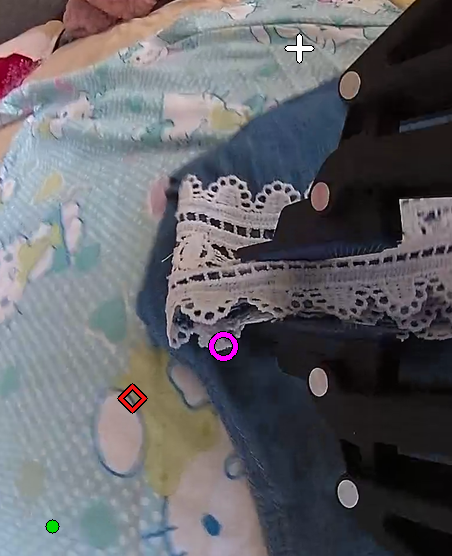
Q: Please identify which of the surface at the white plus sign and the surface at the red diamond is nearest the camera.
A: the surface at the red diamond
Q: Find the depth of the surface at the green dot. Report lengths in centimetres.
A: ~11 cm
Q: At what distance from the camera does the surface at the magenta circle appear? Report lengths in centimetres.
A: ~12 cm
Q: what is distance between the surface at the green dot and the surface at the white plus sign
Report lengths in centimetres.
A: ~36 cm
